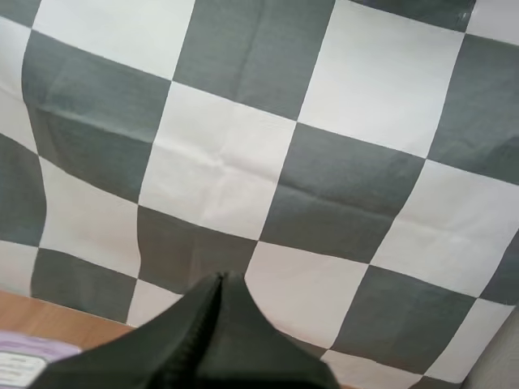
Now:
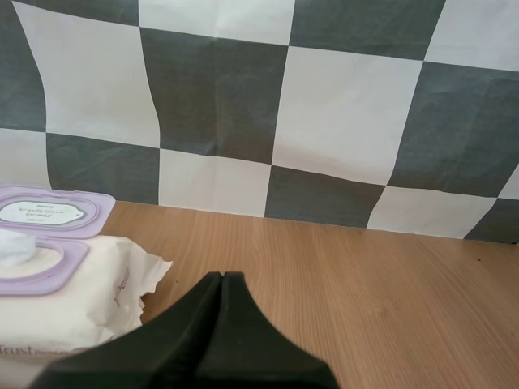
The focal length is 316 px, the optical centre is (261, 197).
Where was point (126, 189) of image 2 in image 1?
[99, 305]
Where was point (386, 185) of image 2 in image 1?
[328, 348]
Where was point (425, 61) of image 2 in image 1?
[370, 265]
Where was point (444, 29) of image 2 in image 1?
[387, 248]
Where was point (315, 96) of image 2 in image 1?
[276, 276]
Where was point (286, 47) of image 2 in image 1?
[256, 241]
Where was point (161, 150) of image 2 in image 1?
[138, 280]
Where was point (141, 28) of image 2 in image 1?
[139, 206]
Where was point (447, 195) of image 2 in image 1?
[380, 365]
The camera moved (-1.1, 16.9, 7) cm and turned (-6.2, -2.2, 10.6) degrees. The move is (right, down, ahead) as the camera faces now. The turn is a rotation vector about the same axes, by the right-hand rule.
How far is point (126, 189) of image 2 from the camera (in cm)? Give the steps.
Same point in image 1: (99, 305)
Lens distortion: small
With the camera's turn undone = (99, 305) rotated by (6.2, 2.2, -10.6) degrees = (137, 292)
Parallax in y = 292 - 189 = 103 px
Pixels from centre = 292 - 197 = 95 px
Depth = (focal length * move down - pixels from centre * move ahead) / parallax = (316 * 16.9 - 95 * 7) / 103 = (5340.4 - 665) / 103 = 4675.4 / 103 = 45.4 cm
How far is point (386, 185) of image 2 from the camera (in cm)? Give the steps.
Same point in image 1: (328, 348)
Lens distortion: small
With the camera's turn undone = (328, 348) rotated by (6.2, 2.2, -10.6) degrees = (360, 294)
Parallax in y = 294 - 185 = 109 px
Pixels from centre = 294 - 197 = 97 px
Depth = (focal length * move down - pixels from centre * move ahead) / parallax = (316 * 16.9 - 97 * 7) / 109 = (5340.4 - 679) / 109 = 4661.4 / 109 = 42.8 cm
